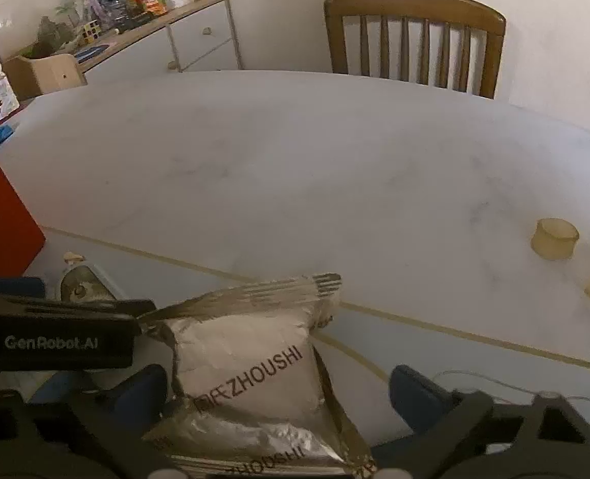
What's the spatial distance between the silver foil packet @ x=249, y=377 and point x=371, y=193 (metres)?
0.169 m
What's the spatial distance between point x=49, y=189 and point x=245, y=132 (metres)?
0.206 m
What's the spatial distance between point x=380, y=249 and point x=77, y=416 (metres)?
0.184 m
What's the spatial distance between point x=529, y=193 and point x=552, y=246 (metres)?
0.062 m
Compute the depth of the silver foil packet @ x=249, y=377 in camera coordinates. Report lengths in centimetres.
12.1 cm
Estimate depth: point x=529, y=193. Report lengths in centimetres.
24.3 cm
